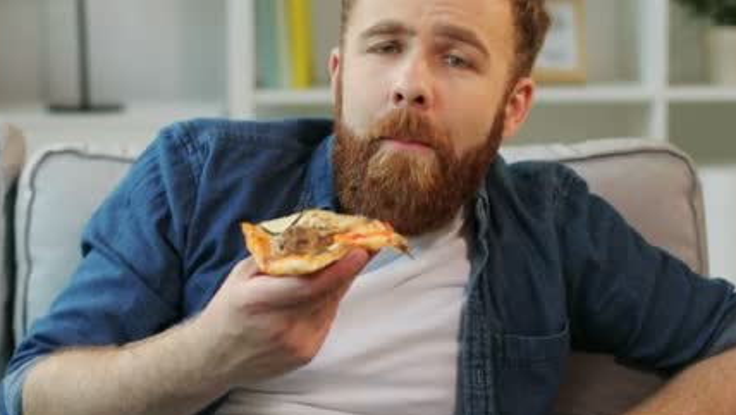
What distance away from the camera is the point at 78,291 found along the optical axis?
1370mm

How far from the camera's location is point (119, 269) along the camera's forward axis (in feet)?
4.50

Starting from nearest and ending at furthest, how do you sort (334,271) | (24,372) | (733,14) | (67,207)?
(334,271)
(24,372)
(67,207)
(733,14)

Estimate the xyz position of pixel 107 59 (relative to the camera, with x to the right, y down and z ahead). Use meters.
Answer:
(-0.67, -0.38, 3.56)

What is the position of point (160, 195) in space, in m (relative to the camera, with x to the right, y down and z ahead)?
(-0.21, -0.01, 1.43)

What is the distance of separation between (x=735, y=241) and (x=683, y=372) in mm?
1952

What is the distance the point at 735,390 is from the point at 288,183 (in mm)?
516

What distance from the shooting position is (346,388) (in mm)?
1396

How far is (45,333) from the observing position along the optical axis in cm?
135

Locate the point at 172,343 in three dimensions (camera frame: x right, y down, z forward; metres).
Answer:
(-0.17, 0.12, 1.21)

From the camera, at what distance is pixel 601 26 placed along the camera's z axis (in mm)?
3685

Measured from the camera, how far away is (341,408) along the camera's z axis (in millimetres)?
1393

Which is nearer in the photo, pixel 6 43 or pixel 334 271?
pixel 334 271

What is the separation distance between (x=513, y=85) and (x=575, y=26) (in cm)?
202

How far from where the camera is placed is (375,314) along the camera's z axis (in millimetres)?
1419

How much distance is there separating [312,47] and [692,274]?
6.82 ft

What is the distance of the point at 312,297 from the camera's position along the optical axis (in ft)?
3.51

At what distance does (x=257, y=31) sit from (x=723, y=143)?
1.36 metres

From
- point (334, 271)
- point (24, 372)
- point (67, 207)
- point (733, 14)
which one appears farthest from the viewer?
point (733, 14)

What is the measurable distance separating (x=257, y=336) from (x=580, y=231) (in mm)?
545

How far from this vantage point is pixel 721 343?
4.94 feet

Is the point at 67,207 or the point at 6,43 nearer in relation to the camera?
the point at 67,207

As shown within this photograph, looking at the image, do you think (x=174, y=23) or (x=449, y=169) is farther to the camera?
(x=174, y=23)
